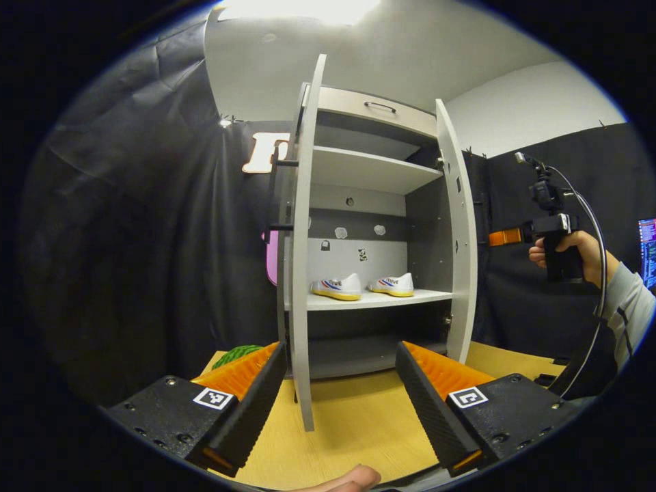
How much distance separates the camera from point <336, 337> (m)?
0.664 m or so.
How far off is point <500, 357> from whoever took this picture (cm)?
The camera is 46.9 cm from point <500, 357>.
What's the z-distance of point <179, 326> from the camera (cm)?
I'd say 67.0 cm.
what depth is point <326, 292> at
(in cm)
Its depth is about 55.7 cm.
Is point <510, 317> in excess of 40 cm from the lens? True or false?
true
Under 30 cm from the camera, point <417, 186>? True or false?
false
